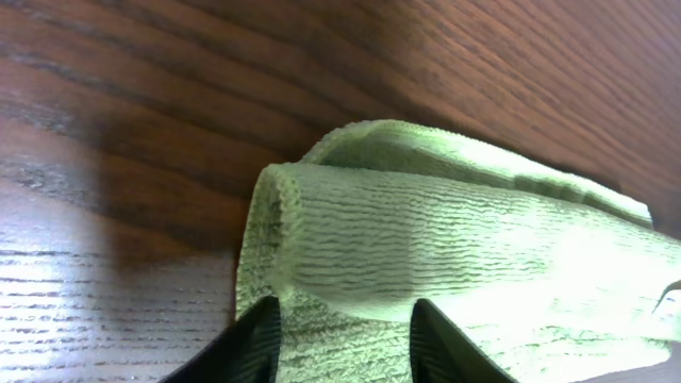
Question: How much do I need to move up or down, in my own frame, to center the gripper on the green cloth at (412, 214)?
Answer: 2.0 cm up

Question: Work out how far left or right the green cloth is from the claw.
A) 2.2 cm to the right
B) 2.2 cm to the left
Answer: A

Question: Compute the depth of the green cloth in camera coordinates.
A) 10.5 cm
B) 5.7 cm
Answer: A

